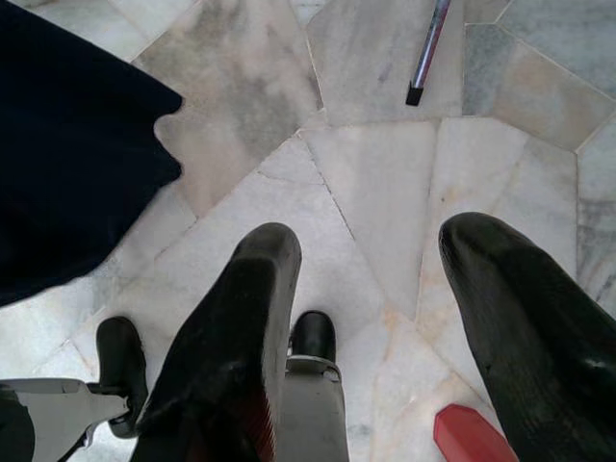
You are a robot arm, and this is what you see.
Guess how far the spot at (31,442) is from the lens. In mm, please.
352 mm

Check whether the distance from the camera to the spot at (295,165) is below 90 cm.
Yes

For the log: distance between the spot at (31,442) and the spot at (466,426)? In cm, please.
52.3 cm

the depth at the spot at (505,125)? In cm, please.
63.5 cm

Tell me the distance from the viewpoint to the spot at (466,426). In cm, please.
54.5 cm

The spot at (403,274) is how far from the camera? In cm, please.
62.8 cm

